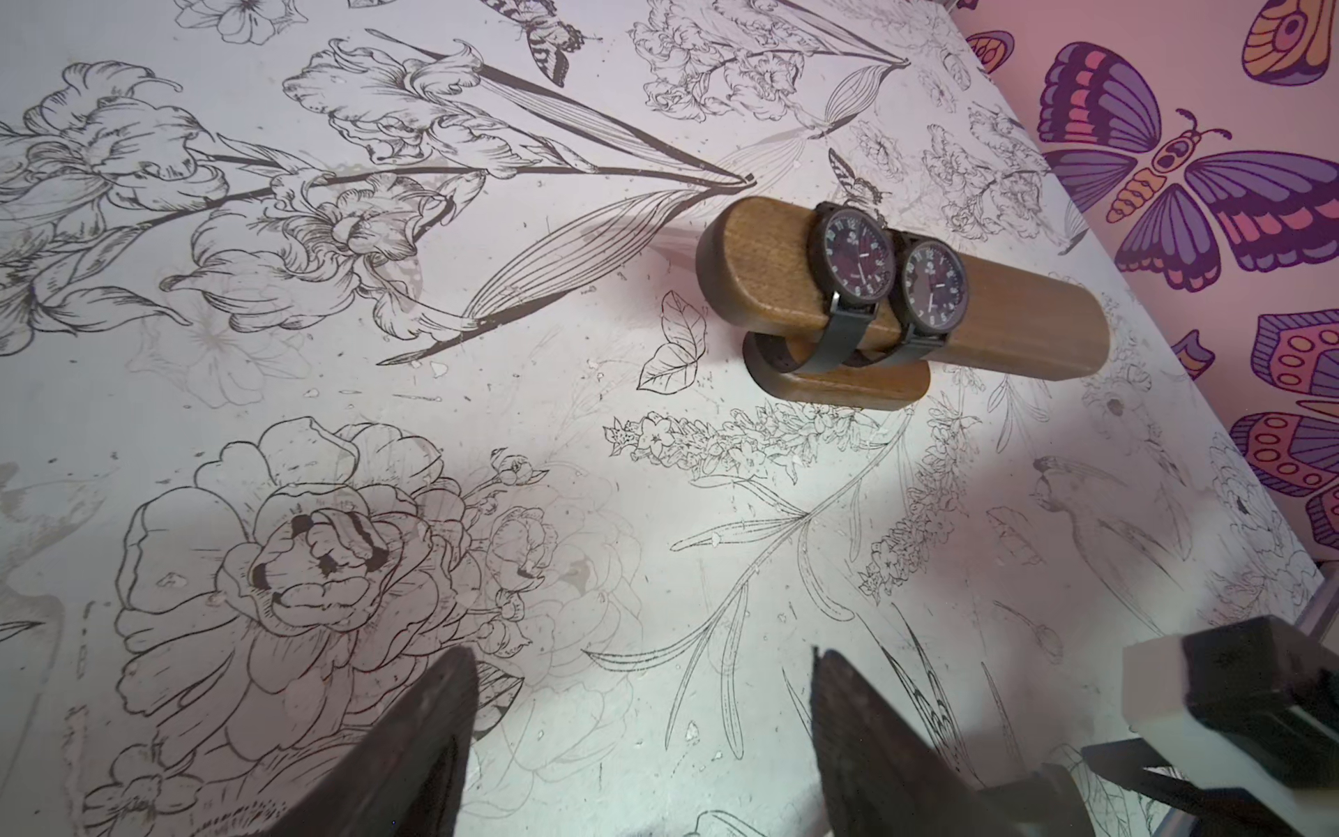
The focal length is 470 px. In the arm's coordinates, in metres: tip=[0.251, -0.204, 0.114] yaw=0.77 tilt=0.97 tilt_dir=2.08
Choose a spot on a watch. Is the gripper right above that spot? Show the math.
Watch: pixel (927, 298)
Going straight down, the gripper lands at: (551, 666)
Error right in the picture ≈ 0.137 m
Error up in the picture ≈ 0.136 m
Picture right, in the arm's axes = (cos(yaw), sin(yaw)) = (cos(0.77), sin(0.77)) = (0.718, 0.696)
Picture up, in the arm's axes = (-sin(yaw), cos(yaw)) = (-0.696, 0.718)
Move = error right × picture right + error up × picture up = 0.137 × (0.718, 0.696) + 0.136 × (-0.696, 0.718) = (0.004, 0.193) m
Target = tip + move = (0.251, -0.204) + (0.004, 0.193) = (0.255, -0.011) m
Length of the move = √(0.004² + 0.193²) = 0.193 m
Lined up (within 0.02 m)? 0.193 ≥ 0.02, so no
